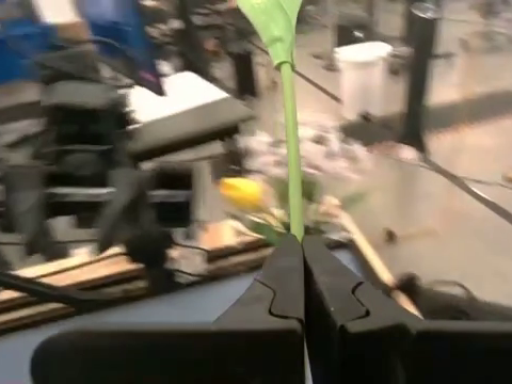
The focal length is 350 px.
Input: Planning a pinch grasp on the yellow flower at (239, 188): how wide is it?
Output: about 0.042 meters
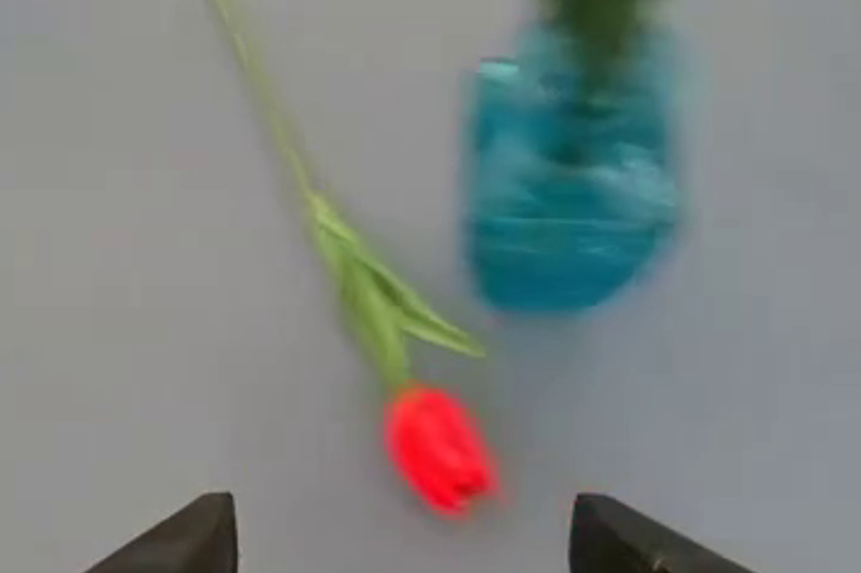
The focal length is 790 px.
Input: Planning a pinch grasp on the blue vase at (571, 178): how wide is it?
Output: about 0.066 meters
